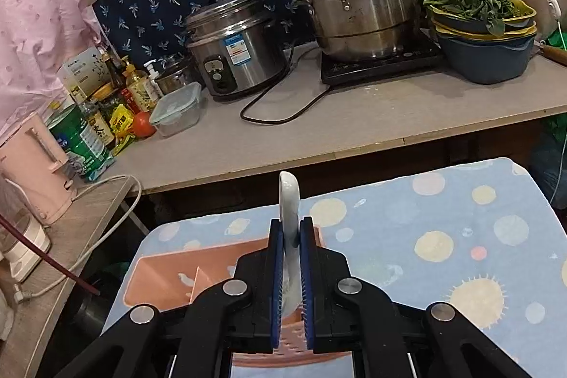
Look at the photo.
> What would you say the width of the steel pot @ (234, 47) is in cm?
Approximately 21.6 cm.
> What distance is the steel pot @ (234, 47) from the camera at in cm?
Its depth is about 70.3 cm.
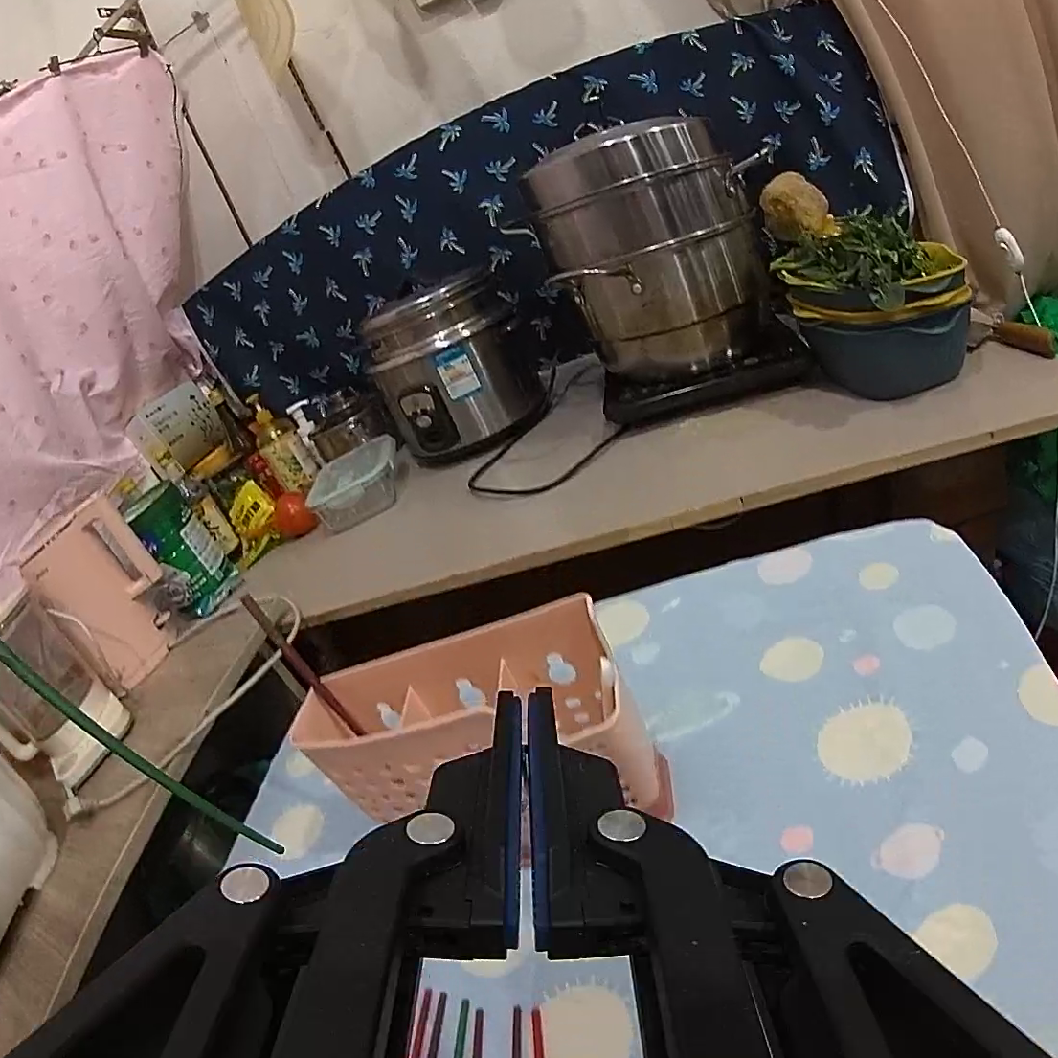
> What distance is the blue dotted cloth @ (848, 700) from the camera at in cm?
Its depth is about 34.2 cm.
